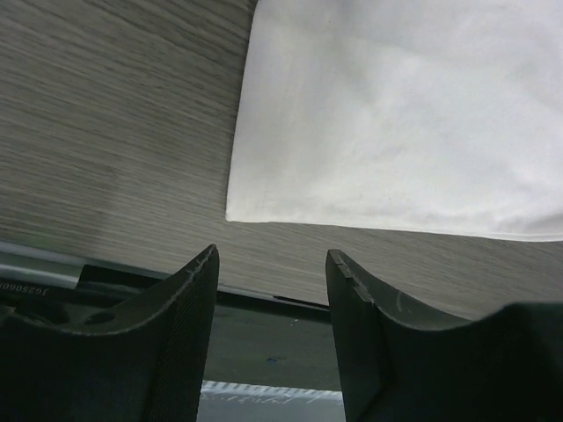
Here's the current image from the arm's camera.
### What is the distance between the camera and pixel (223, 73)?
Pixel (223, 73) sits 0.141 m from the camera.

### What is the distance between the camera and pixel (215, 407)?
Pixel (215, 407) sits 0.353 m from the camera.

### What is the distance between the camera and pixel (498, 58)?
Pixel (498, 58) sits 0.154 m from the camera.

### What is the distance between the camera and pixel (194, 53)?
Pixel (194, 53) sits 0.134 m from the camera.

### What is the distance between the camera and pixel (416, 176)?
Pixel (416, 176) sits 0.192 m from the camera.

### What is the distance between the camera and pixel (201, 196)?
Pixel (201, 196) sits 0.179 m from the camera.

